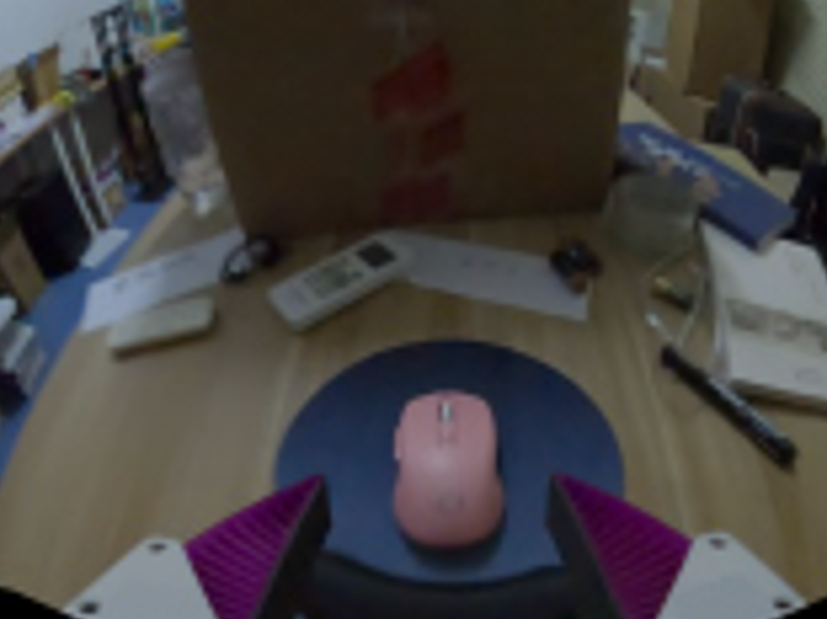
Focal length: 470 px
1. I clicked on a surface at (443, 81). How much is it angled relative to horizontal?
89°.
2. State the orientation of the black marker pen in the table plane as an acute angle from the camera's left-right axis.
56°.
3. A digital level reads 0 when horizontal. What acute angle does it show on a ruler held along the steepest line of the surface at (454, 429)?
14°.
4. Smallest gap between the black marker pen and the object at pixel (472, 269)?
8.2 cm.
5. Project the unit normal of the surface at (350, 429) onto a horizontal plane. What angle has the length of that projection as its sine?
0°.
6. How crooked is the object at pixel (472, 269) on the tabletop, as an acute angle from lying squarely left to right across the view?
22°.
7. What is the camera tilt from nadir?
47°.
